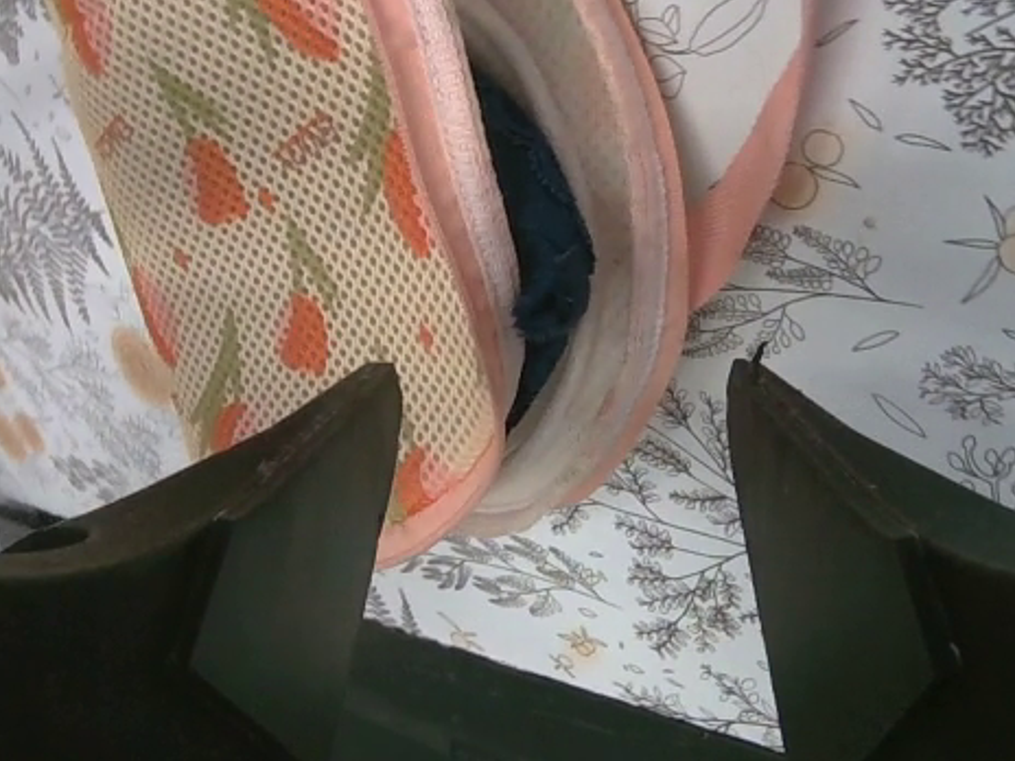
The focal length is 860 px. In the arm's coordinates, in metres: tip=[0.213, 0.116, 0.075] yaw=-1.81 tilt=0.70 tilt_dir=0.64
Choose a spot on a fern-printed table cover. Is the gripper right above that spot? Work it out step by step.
Fern-printed table cover: at (1002, 263)
Spot straight below the gripper: (682, 278)
Gap right in the picture ≈ 0.058 m
Gap up in the picture ≈ 0.011 m
Picture right, in the arm's axes = (cos(yaw), sin(yaw)) = (cos(-1.81), sin(-1.81)) = (-0.237, -0.972)
Picture up, in the arm's axes = (-sin(yaw), cos(yaw)) = (0.972, -0.237)
Move = gap right × picture right + gap up × picture up = 0.058 × (-0.237, -0.972) + 0.011 × (0.972, -0.237) = (-0.003, -0.059) m
Goal = tip + move = (0.213, 0.116) + (-0.003, -0.059) = (0.210, 0.057) m
Length of the move = √((-0.003)² + (-0.059)²) = 0.059 m
Lined up (within 0.02 m)? 0.059 ≥ 0.02, so no
